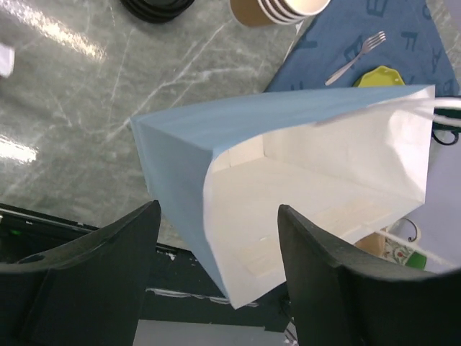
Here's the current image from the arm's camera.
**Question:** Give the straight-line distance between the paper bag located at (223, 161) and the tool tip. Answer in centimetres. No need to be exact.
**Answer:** Roughly 32 centimetres

